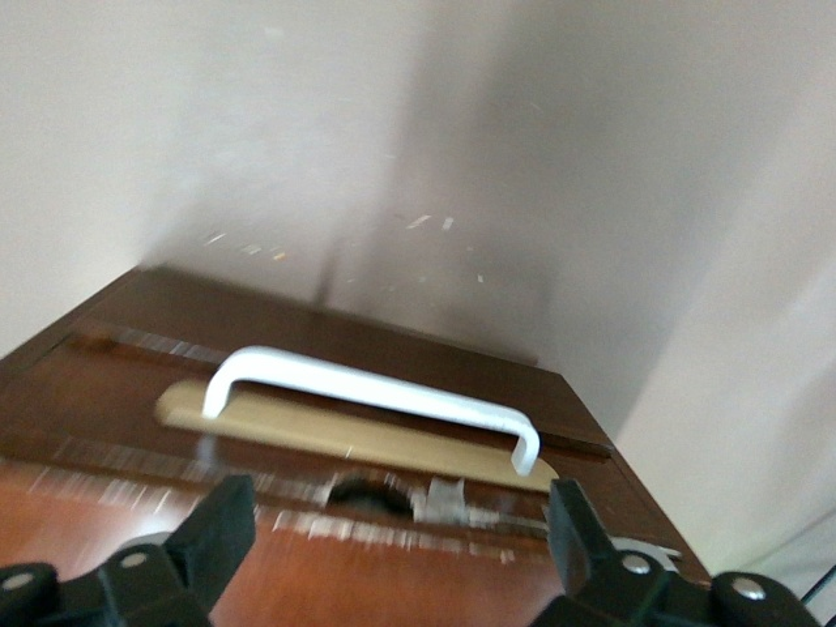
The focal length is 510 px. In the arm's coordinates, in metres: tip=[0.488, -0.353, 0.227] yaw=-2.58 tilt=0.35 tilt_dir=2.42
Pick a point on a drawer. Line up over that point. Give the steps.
Drawer: at (340, 430)
Spot straight below the gripper: (382, 388)
Offset right in the image: about -0.021 m
Offset up in the image: about -0.021 m
Image right, in the arm's axes = (cos(yaw), sin(yaw)) = (cos(-2.58), sin(-2.58)) = (-0.846, -0.533)
Image up, in the arm's axes = (-sin(yaw), cos(yaw)) = (0.533, -0.846)
Move = offset right * image right + offset up * image up = -0.021 * (-0.846, -0.533) + (-0.021) * (0.533, -0.846) = (0.007, 0.029) m
Goal = tip + move = (0.488, -0.353) + (0.007, 0.029) = (0.495, -0.324) m
Distance to move = sqrt(0.007^2 + 0.029^2) = 0.030 m
Lined up already (within 0.02 m)? 0.030 >= 0.02, so no
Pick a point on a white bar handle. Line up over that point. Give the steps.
White bar handle: at (372, 392)
Spot straight below the gripper: (382, 388)
Offset right in the image: about -0.003 m
Offset up in the image: about -0.001 m
Image right, in the arm's axes = (cos(yaw), sin(yaw)) = (cos(-2.58), sin(-2.58)) = (-0.846, -0.533)
Image up, in the arm's axes = (-sin(yaw), cos(yaw)) = (0.533, -0.846)
Move = offset right * image right + offset up * image up = -0.003 * (-0.846, -0.533) + (-0.001) * (0.533, -0.846) = (0.002, 0.002) m
Goal = tip + move = (0.488, -0.353) + (0.002, 0.002) = (0.490, -0.351) m
Distance to move = sqrt(0.002^2 + 0.002^2) = 0.003 m
Lined up already (within 0.02 m)? 0.003 < 0.02, so yes
